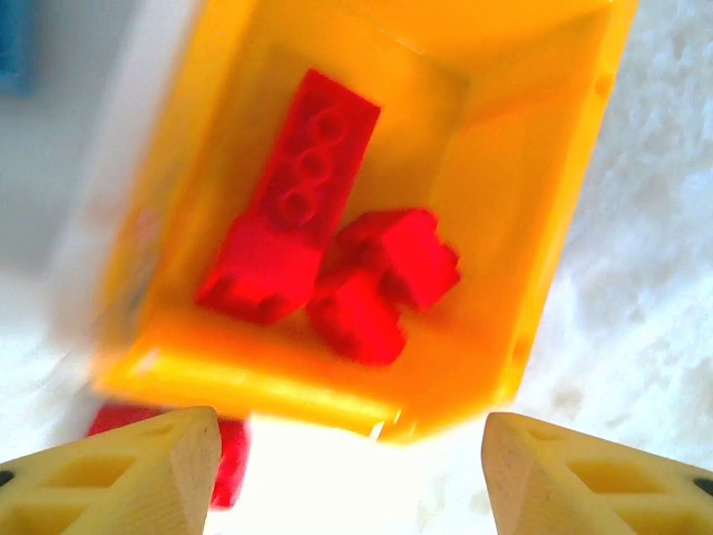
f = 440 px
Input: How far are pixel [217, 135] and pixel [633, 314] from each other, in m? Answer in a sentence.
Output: A string stretched from pixel [217, 135] to pixel [633, 314] would measure 0.252m.
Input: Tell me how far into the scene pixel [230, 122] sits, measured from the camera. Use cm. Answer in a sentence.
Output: The estimated depth of pixel [230, 122] from the camera is 17.4cm.
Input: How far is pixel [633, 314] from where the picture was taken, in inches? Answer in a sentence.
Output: The estimated depth of pixel [633, 314] from the camera is 10.2in.
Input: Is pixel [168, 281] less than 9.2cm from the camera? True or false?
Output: false
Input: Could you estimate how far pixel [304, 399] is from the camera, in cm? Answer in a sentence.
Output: The depth of pixel [304, 399] is 15.2cm.
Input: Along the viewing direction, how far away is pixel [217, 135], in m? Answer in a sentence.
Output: Pixel [217, 135] sits 0.172m from the camera.
